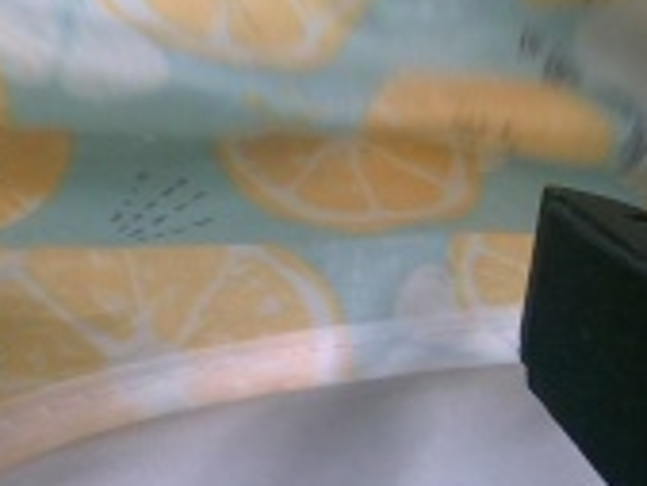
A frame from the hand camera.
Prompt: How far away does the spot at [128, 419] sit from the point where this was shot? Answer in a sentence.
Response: From the lens, the spot at [128, 419] is about 0.098 metres away.

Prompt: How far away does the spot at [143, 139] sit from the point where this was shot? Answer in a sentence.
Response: From the lens, the spot at [143, 139] is about 0.125 metres away.

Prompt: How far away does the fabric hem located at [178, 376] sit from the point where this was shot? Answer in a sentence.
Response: From the lens, the fabric hem located at [178, 376] is about 0.102 metres away.

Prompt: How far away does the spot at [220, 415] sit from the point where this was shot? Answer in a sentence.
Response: From the lens, the spot at [220, 415] is about 0.102 metres away.

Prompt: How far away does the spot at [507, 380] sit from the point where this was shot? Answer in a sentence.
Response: From the lens, the spot at [507, 380] is about 0.121 metres away.

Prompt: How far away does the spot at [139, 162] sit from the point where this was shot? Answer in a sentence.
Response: From the lens, the spot at [139, 162] is about 0.122 metres away.

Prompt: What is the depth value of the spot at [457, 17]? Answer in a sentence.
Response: The distance between the lens and the spot at [457, 17] is 0.159 metres.

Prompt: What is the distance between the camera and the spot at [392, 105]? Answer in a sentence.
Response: As far as I can tell, the spot at [392, 105] is 0.140 metres from the camera.

